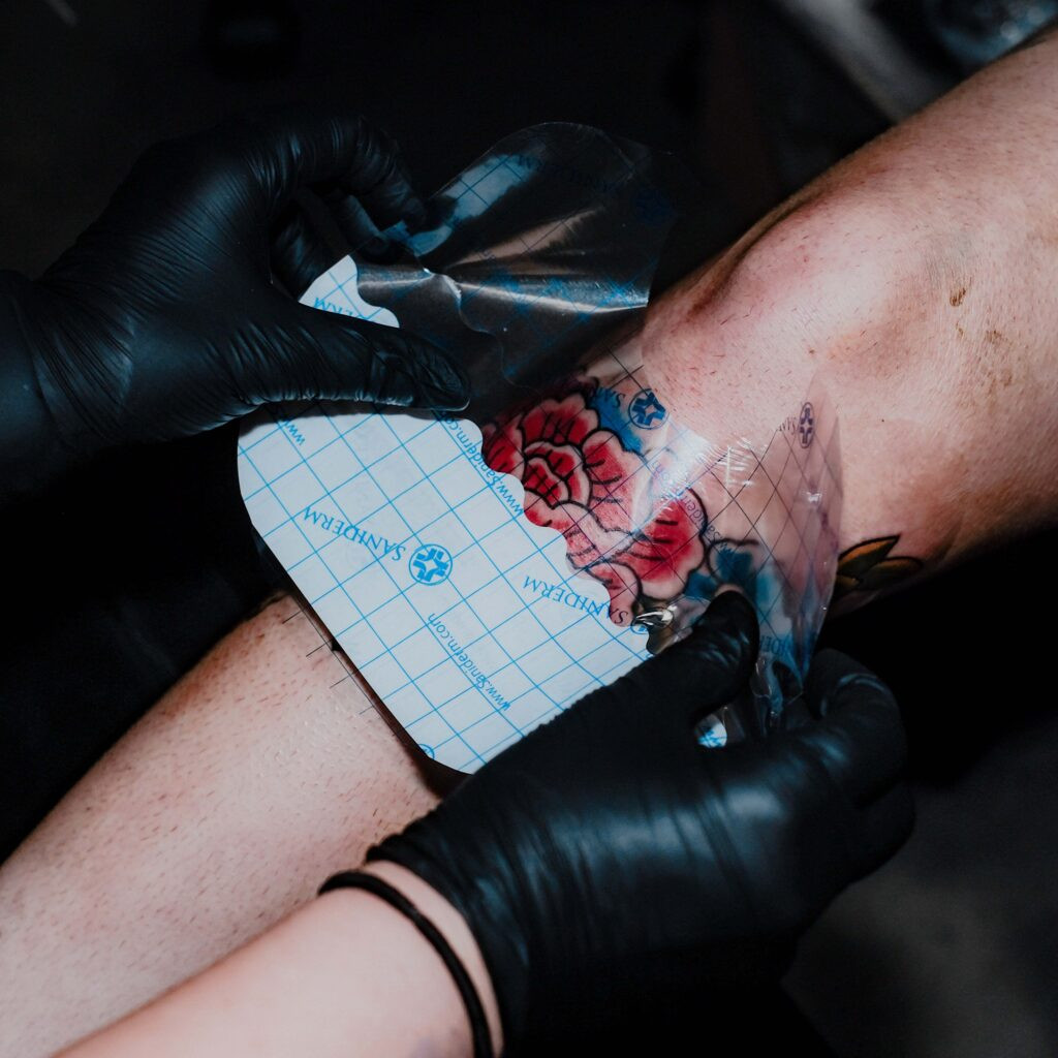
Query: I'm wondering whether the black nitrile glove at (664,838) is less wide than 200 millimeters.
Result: yep
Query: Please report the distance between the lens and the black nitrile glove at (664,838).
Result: ~0.420 meters
